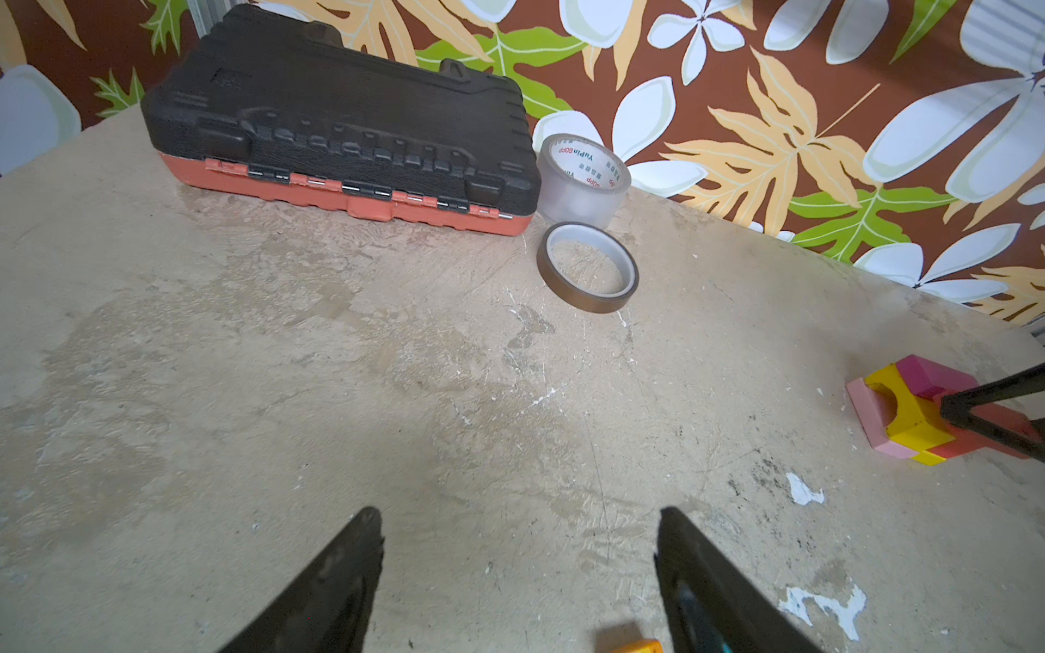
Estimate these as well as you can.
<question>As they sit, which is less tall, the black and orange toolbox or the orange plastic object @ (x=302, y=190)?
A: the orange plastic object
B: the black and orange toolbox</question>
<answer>A: the orange plastic object</answer>
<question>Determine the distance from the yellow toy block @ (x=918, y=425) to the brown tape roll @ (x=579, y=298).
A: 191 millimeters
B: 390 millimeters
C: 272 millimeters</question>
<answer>C: 272 millimeters</answer>
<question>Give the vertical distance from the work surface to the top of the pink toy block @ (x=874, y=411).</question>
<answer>20 millimeters.</answer>
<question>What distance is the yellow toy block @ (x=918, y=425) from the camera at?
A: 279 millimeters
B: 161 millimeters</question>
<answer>A: 279 millimeters</answer>
